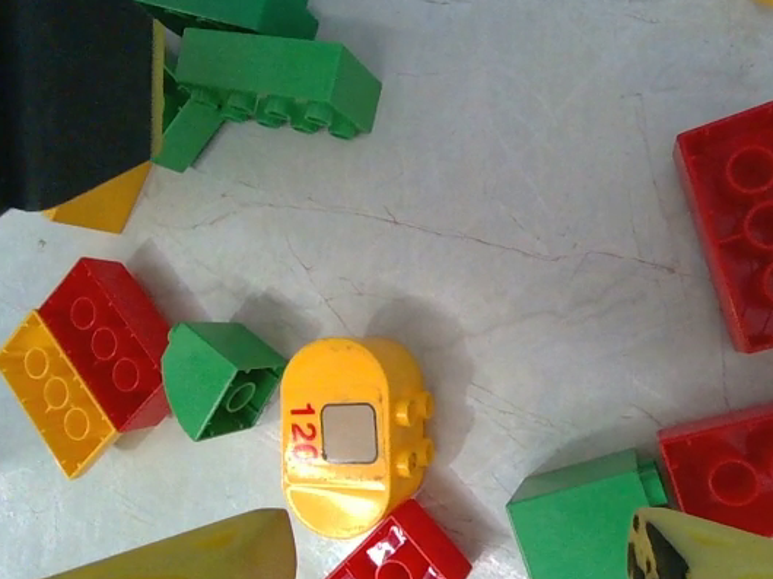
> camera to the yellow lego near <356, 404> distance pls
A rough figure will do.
18 cm
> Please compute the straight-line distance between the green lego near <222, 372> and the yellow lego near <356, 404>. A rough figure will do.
5 cm
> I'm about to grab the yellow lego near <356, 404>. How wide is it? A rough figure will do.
5 cm
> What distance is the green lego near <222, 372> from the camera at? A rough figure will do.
19 cm
